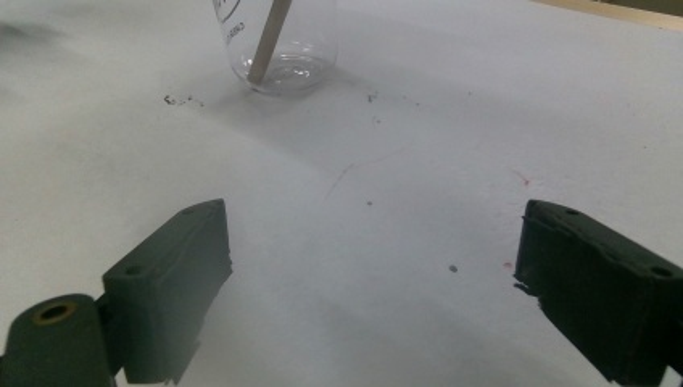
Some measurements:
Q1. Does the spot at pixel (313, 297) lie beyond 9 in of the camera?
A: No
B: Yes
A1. A: No

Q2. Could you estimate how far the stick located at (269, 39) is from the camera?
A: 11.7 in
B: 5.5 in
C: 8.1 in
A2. C: 8.1 in

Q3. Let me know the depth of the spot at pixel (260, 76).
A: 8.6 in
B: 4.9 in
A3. A: 8.6 in

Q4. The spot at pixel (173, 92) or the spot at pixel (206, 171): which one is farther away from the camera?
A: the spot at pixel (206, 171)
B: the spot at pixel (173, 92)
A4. B: the spot at pixel (173, 92)

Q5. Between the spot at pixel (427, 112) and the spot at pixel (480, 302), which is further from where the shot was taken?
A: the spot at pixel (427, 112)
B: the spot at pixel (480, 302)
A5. A: the spot at pixel (427, 112)

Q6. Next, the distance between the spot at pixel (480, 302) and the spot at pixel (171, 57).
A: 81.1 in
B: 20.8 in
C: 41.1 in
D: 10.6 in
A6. D: 10.6 in

